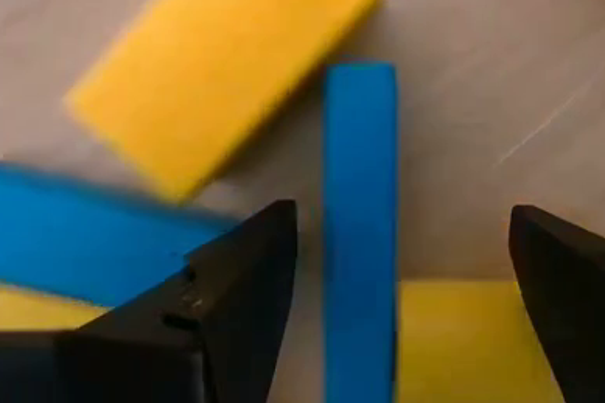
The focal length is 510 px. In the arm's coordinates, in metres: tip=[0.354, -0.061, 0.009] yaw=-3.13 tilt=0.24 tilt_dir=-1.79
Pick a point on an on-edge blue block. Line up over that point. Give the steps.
On-edge blue block: at (363, 217)
Going straight down, the gripper lands at: (402, 231)
Error right in the picture ~ -0.010 m
Error up in the picture ~ 0.006 m
Picture right, in the arm's axes = (cos(yaw), sin(yaw)) = (cos(-3.13), sin(-3.13)) = (-1.000, -0.012)
Picture up, in the arm's axes = (-sin(yaw), cos(yaw)) = (0.012, -1.000)
Move = error right * picture right + error up * picture up = -0.010 * (-1.000, -0.012) + 0.006 * (0.012, -1.000) = (0.010, -0.006) m
New position = tip + move = (0.354, -0.061) + (0.010, -0.006) = (0.364, -0.067) m
Distance to move = sqrt(0.010**2 + (-0.006)**2) = 0.012 m
Lined up before the move (within 0.02 m)? 0.012 < 0.02, so yes
